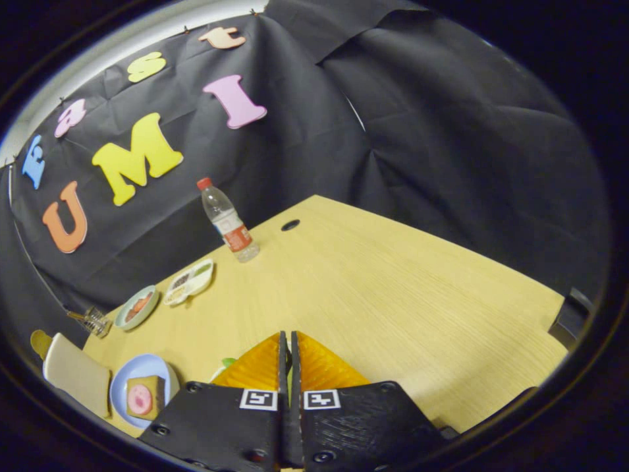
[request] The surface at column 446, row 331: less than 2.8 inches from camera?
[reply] no
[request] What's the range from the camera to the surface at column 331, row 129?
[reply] about 31.0 inches
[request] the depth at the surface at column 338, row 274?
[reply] about 12.7 inches
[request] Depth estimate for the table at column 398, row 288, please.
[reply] about 9.8 inches
